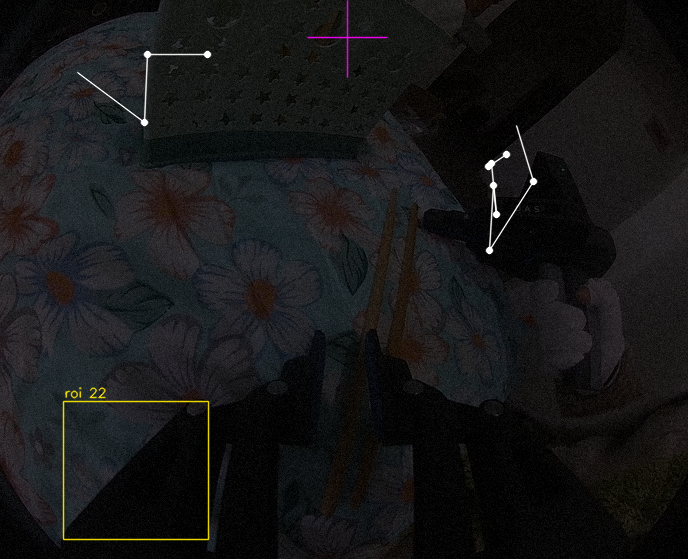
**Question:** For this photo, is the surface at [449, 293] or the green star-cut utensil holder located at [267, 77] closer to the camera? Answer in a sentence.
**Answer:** From the camera's viewpoint, the closer of the surface at [449, 293] and the green star-cut utensil holder located at [267, 77] is the green star-cut utensil holder located at [267, 77].

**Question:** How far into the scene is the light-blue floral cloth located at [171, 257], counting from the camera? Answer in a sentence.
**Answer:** The camera sees the light-blue floral cloth located at [171, 257] at a depth of 10.2 cm.

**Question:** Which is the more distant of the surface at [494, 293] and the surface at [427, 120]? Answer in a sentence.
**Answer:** In terms of distance to the camera, between the surface at [494, 293] and the surface at [427, 120] the larger belongs to the surface at [427, 120].

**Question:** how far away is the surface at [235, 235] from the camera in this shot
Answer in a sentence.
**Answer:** The image puts the surface at [235, 235] at a depth of 12.7 cm.

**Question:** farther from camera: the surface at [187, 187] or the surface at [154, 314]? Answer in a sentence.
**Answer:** Between the surface at [187, 187] and the surface at [154, 314], the greater distance from the camera belongs to the surface at [187, 187].

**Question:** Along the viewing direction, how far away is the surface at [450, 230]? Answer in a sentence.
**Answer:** The surface at [450, 230] has a depth from the camera of 21.9 cm.

